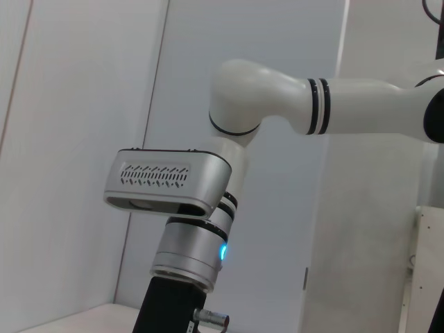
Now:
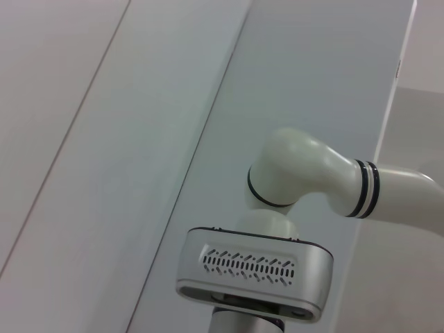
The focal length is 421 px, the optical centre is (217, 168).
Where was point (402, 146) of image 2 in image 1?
[364, 38]
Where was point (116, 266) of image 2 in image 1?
[97, 211]
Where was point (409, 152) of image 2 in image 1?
[371, 44]
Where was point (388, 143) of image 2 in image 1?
[349, 37]
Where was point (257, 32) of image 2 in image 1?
out of view
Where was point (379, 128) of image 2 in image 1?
[340, 28]
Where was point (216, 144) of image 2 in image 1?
[175, 70]
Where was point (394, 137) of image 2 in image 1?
[355, 30]
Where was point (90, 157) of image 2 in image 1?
[44, 108]
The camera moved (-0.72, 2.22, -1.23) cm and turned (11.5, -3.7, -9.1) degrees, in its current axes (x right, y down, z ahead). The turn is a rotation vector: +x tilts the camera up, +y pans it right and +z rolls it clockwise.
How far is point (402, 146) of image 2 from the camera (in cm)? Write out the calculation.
In image 1: (364, 38)
Lens distortion: small
Corrected for the turn = (364, 38) rotated by (-11.5, 3.7, 9.1) degrees = (401, 150)
Parallax in y = 150 - 146 = 4 px, too small to triangulate
Depth by eye ~ 178.7 cm
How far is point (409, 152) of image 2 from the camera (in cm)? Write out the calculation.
In image 1: (371, 44)
Lens distortion: small
Corrected for the turn = (371, 44) rotated by (-11.5, 3.7, 9.1) degrees = (408, 157)
Parallax in y = 157 - 152 = 5 px, too small to triangulate
Depth by eye ~ 176.7 cm
